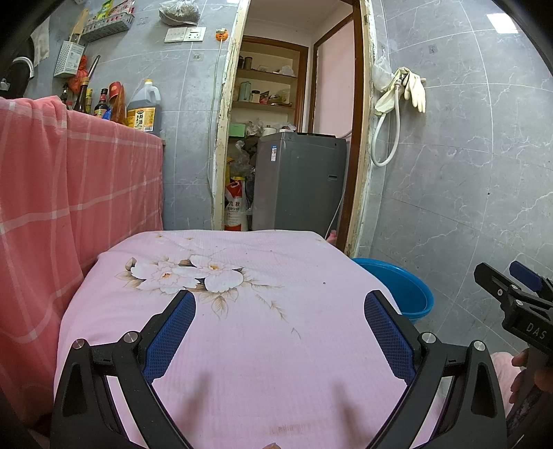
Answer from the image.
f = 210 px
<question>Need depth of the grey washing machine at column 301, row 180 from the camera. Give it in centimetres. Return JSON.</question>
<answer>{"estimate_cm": 129.8}</answer>
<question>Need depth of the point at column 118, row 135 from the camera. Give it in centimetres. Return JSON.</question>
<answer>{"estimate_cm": 28.6}</answer>
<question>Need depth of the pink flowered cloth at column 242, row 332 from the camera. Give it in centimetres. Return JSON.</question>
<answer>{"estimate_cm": 18.4}</answer>
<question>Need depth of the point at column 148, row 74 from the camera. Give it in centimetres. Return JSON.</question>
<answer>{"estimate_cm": 54.9}</answer>
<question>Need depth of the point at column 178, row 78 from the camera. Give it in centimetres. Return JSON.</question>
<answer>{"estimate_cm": 60.3}</answer>
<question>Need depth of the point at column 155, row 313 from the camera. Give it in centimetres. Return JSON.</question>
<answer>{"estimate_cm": 18.6}</answer>
